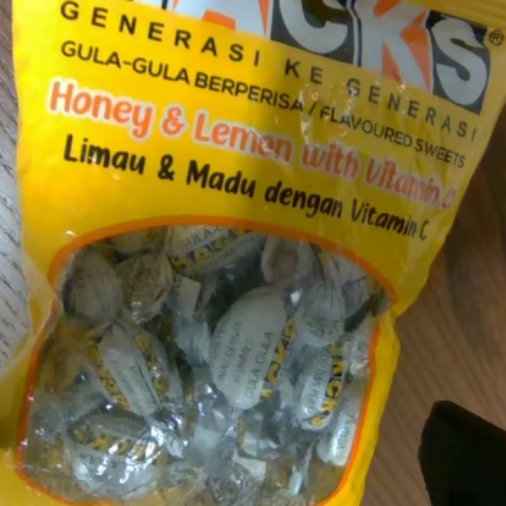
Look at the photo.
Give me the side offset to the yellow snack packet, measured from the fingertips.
1.0 cm right

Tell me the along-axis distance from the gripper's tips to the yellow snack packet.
1.5 cm

